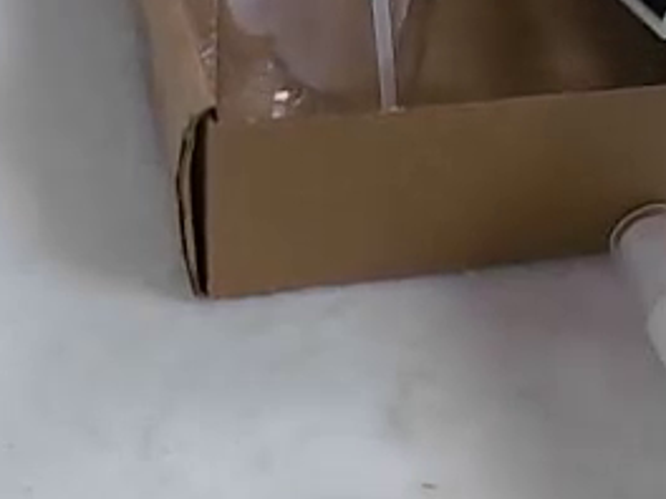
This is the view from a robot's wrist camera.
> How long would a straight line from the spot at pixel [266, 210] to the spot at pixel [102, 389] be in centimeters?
My estimate is 5.1 cm.
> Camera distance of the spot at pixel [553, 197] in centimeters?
Roughly 25.6 cm.
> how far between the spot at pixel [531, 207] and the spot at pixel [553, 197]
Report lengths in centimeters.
Estimated: 0.5 cm.
